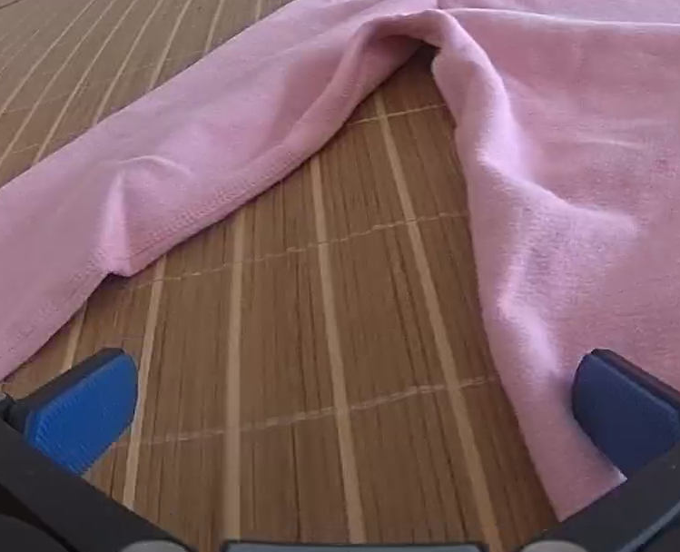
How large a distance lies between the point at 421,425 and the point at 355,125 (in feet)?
0.463

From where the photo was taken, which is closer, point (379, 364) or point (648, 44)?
point (379, 364)

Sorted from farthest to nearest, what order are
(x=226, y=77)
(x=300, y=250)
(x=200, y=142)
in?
(x=226, y=77), (x=200, y=142), (x=300, y=250)

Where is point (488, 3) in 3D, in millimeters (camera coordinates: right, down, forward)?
(70, -127, 295)

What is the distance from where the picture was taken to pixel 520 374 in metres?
0.151

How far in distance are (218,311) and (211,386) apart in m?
0.029

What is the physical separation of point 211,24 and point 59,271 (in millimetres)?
246

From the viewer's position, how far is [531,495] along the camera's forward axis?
138 mm

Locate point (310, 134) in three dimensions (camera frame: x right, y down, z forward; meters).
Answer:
(-0.011, -0.052, 0.249)

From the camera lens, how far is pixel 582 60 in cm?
24.1

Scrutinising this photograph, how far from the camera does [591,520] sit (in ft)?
0.227

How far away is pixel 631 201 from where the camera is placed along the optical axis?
0.185 meters

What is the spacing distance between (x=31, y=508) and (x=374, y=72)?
0.226 meters

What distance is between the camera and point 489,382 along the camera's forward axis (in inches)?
6.44

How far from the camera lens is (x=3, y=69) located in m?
0.481

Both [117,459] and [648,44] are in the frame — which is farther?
[648,44]

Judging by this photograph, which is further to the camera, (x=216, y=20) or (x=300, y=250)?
(x=216, y=20)

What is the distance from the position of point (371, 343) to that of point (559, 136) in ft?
0.316

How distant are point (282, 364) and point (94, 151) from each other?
14.7 cm

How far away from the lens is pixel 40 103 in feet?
1.259

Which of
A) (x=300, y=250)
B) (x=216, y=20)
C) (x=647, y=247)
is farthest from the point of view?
(x=216, y=20)

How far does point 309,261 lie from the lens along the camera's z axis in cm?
21.3

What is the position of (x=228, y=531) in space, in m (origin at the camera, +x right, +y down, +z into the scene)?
(-0.026, 0.060, 0.151)
